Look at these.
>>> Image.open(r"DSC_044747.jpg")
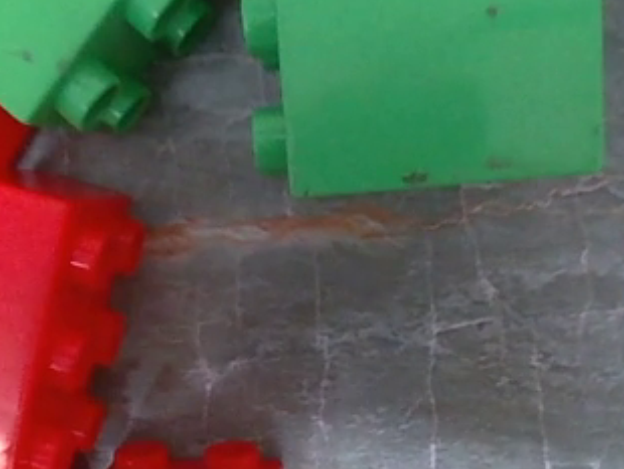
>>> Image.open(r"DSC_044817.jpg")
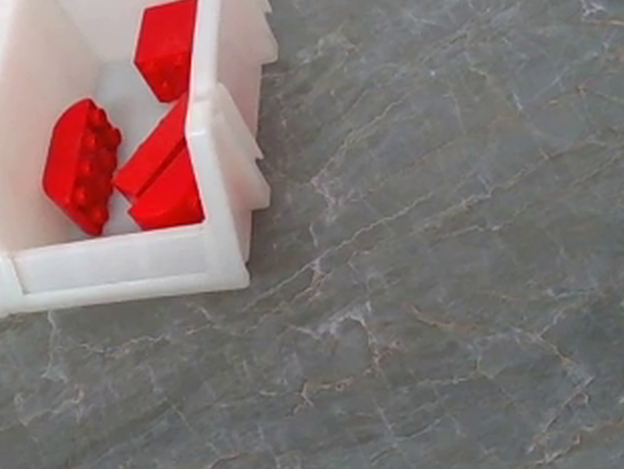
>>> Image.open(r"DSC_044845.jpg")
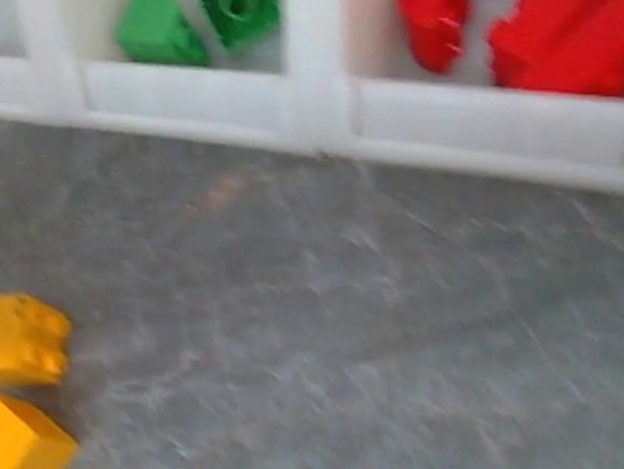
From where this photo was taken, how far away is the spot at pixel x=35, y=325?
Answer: 31.4 cm from the camera.
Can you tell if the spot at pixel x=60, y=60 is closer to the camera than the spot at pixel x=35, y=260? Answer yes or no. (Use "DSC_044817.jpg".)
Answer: No.
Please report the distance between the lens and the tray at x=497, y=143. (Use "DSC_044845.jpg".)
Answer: Around 27.2 cm.
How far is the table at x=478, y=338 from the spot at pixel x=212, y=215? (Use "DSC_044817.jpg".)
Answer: Somewhere around 11.4 cm.
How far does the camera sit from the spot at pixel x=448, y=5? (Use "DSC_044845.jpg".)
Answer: Looks like 30.3 cm.
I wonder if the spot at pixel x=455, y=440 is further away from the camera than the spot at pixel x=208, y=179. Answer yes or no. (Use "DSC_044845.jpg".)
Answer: No.
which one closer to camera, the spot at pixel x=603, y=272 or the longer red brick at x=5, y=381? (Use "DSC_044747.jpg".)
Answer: the longer red brick at x=5, y=381
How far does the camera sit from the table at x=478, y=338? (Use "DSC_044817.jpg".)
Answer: Approximately 30.9 cm.
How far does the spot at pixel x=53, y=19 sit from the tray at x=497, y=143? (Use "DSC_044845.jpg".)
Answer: roughly 18.0 cm
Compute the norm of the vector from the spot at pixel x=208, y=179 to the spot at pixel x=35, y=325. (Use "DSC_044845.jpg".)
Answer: Roughly 9.7 cm.
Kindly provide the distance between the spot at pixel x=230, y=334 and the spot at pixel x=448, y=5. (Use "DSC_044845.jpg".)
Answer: 14.8 cm
